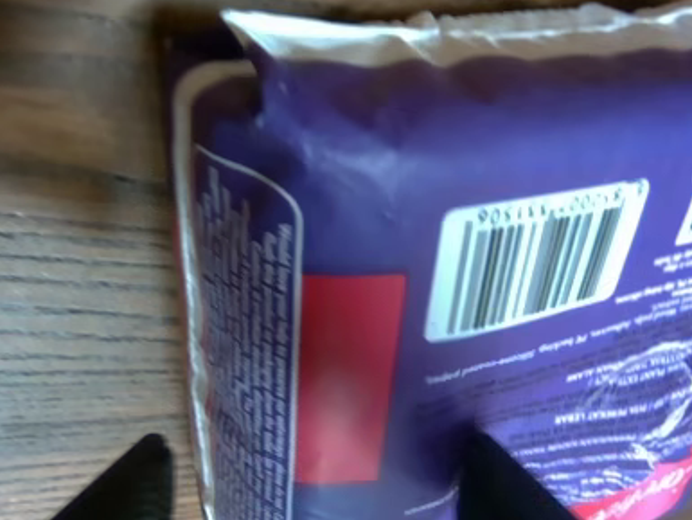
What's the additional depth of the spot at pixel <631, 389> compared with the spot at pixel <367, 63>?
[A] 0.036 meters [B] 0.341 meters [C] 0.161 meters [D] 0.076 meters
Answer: [A]
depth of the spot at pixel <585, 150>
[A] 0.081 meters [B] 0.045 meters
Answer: [A]
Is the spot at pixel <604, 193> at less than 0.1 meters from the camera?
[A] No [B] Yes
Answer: [B]
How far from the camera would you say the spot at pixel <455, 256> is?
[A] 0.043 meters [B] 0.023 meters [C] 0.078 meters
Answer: [C]
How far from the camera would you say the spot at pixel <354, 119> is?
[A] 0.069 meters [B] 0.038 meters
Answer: [A]
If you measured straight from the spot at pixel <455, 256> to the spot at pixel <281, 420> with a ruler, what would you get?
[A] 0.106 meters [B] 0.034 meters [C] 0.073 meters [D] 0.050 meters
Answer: [B]
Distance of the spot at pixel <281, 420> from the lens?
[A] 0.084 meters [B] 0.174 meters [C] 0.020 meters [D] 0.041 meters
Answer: [A]
